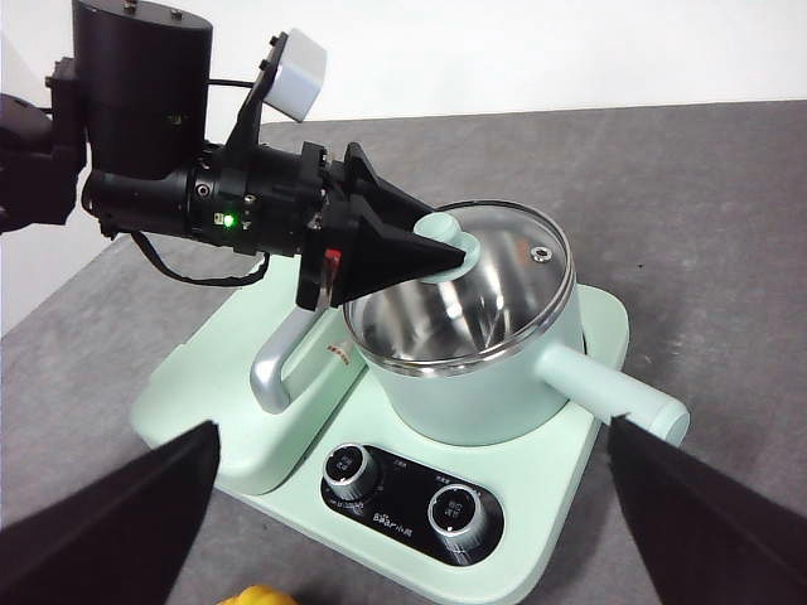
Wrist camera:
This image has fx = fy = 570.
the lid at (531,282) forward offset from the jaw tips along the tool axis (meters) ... 0.23
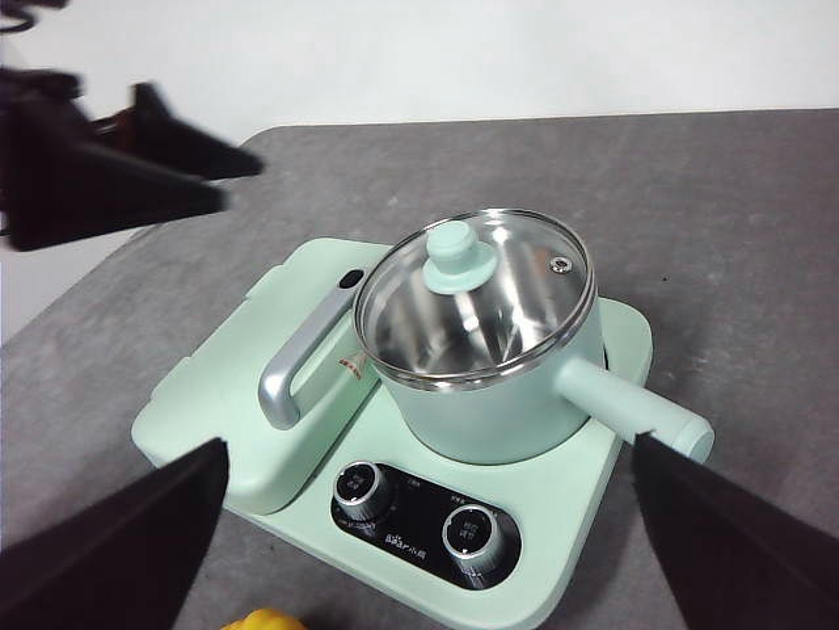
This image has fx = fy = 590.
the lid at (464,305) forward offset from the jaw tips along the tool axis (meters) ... 0.23
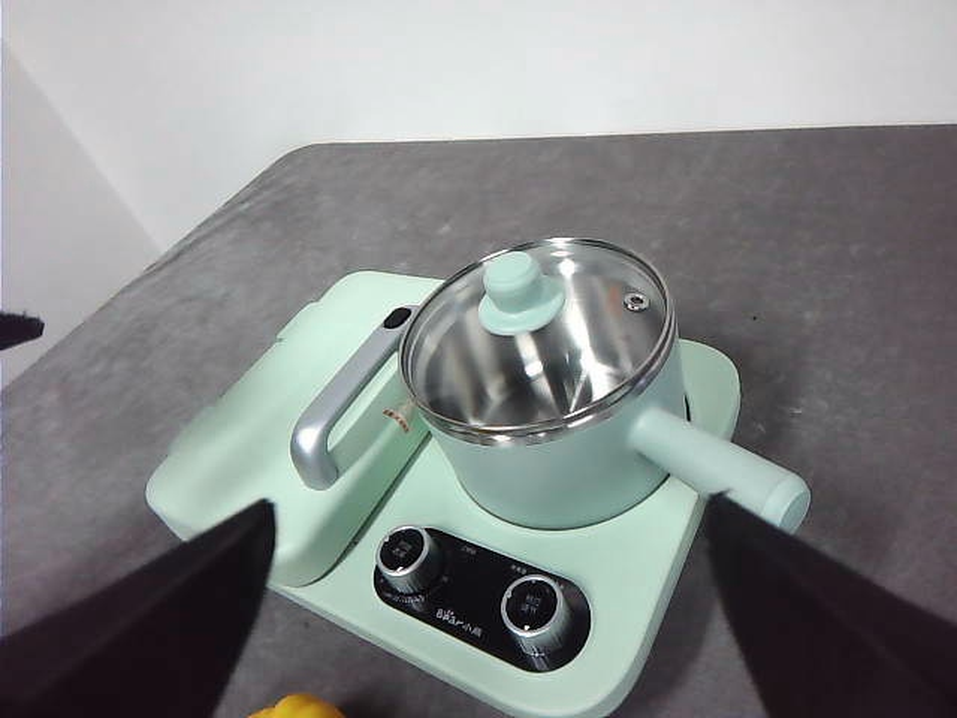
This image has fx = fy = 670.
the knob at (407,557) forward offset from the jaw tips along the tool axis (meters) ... 0.21
